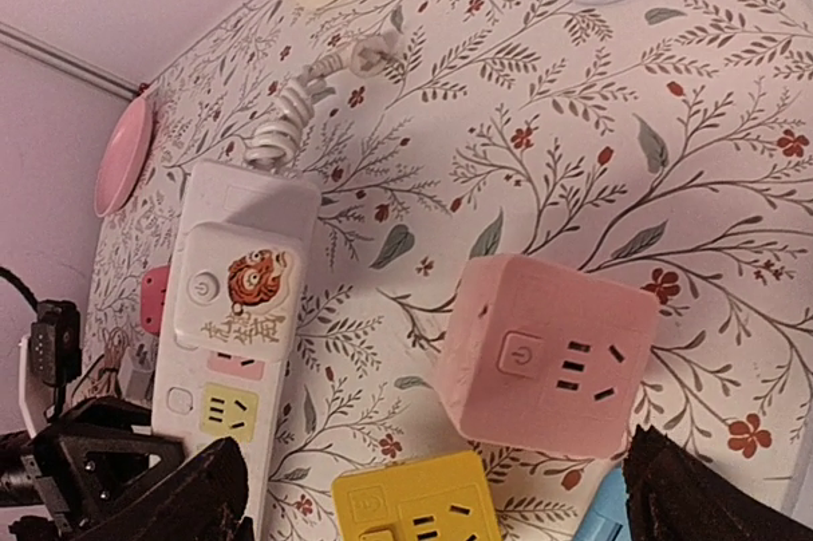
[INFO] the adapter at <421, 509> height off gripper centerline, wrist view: 7 centimeters down.
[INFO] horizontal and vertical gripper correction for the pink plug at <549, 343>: 3 centimeters to the right and 0 centimeters up.
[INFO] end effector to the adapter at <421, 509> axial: 3 centimeters.
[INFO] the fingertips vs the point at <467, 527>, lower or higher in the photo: Higher.
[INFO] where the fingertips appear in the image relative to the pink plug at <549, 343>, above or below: Below.
